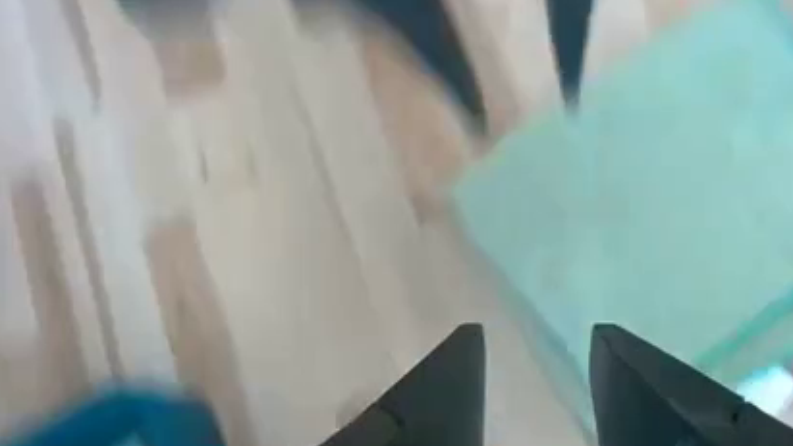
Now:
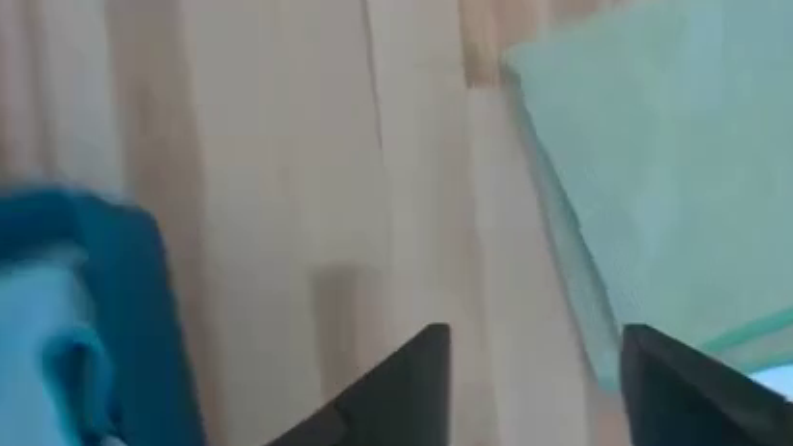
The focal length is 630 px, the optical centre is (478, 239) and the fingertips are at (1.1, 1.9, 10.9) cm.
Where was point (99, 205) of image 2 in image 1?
[160, 406]
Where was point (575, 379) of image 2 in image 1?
[573, 439]
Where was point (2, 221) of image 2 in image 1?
[88, 428]
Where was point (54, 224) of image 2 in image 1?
[127, 422]
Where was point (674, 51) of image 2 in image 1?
[575, 148]
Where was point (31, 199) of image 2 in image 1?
[107, 405]
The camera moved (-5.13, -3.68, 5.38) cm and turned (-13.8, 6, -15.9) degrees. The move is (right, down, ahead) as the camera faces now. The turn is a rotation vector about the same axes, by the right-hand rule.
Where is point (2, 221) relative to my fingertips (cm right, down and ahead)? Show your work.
Same point in image 1: (88, 428)
Lens distortion: small
Without the rotation = (88, 428) rotated by (13.8, -6, 15.9) degrees = (-18, 153)
Disparity in y = 153 - 221 = -68 px
Pixels from centre = 153 - 239 = -86 px
Depth = (focal length × move down - pixels from centre × move ahead) / disparity = (630 × (-3.68) - (-86) × 5.38) / (-68) = (-2318.4 - (-462.68)) / (-68) = -1855.72 / (-68) = 27.3 cm
Right of the camera ≈ -20.9 cm
Down from the camera ≈ -0.8 cm
Offset = (right, down, depth) - fingertips = (-20.9, -0.8, 27.3) - (1.1, 1.9, 10.9) = (-22.0, -2.7, 16.4) cm
Between the fingers? no
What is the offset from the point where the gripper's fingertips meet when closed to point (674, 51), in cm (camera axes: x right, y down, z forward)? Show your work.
Same point in image 1: (575, 148)
Lens distortion: small
Without the rotation = (575, 148) rotated by (13.8, -6, 15.9) degrees = (557, 12)
Disparity in x = 557 - 674 = -117 px
Pixels from centre = 557 - 478 = 79 px
Depth = (focal length × move right - pixels from centre × move ahead) / disparity = (630 × (-5.13) - 79 × 5.38) / (-117) = (-3231.9 - 425.02) / (-117) = -3656.92 / (-117) = 31.3 cm
Right of the camera = (x - centre x) × depth / focal length = (674 - 478) × 31.3 / 630 = 9.7 cm
Down from the camera = (y - centre y) × depth / focal length = (51 - 239) × 31.3 / 630 = -9.3 cm
Offset = (right, down, depth) - fingertips = (9.7, -9.3, 31.3) - (1.1, 1.9, 10.9) = (8.6, -11.2, 20.4) cm
Between the fingers? no
